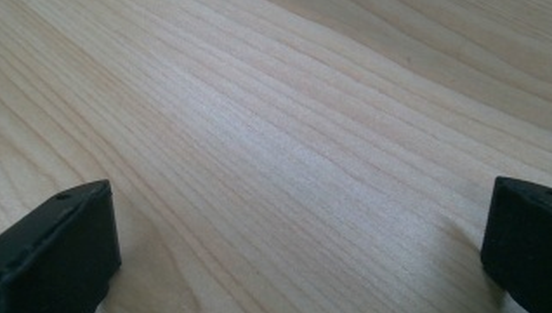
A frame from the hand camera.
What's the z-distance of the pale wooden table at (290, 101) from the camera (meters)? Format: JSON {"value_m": 0.122}
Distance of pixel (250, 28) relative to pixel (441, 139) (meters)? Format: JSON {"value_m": 0.075}
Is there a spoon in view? No, there is no spoon in view.
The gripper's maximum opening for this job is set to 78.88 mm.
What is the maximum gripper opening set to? 78.88 mm
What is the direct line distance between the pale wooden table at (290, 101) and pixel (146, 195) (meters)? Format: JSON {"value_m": 0.053}
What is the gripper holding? Nothing
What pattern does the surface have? It has wavy, streaky wood grain lines.
